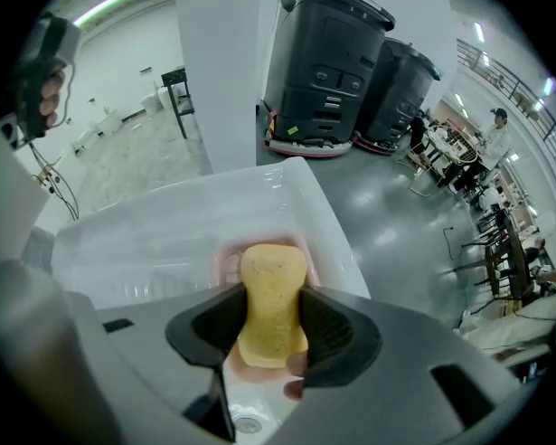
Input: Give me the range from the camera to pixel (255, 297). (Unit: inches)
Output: I'd estimate 3.4 in.
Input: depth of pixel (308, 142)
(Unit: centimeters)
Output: It's roughly 81.1 cm from the lens.
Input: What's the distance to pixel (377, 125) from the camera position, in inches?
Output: About 34.8 in.
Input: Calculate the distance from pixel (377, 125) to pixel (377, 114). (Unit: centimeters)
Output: Somewhere around 9.9 cm.
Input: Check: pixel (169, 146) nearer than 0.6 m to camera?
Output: No
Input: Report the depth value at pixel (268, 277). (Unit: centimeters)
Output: Roughly 8.7 cm.
